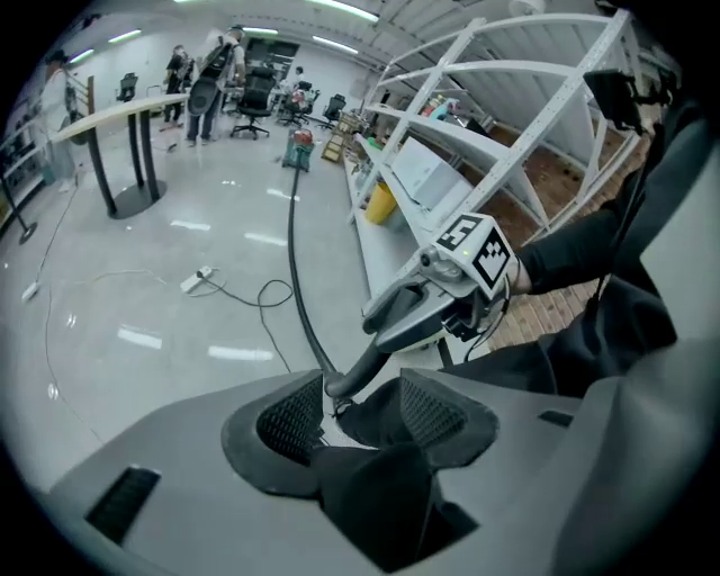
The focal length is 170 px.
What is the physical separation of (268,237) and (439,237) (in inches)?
46.70

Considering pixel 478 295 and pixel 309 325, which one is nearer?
pixel 478 295

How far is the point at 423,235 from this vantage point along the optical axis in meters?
0.679

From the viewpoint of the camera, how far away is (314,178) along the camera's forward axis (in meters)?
1.878

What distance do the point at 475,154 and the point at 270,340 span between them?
4.405 feet

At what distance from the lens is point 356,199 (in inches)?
61.57

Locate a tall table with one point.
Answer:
(125, 114)

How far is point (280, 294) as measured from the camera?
911 millimetres

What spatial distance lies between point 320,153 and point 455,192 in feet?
9.663

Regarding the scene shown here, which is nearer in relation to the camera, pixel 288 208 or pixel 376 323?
pixel 376 323

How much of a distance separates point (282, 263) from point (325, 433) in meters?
0.972

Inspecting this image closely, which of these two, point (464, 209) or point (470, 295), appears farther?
point (464, 209)

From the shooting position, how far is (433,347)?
3.858 ft

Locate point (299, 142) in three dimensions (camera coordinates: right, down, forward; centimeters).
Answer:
(-71.3, -167.1, 155.2)

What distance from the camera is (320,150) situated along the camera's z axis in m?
2.691

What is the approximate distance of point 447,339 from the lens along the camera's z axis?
1130mm

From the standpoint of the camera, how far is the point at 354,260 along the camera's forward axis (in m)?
1.334

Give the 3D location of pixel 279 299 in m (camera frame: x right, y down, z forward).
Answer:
(-0.456, 0.071, 0.891)
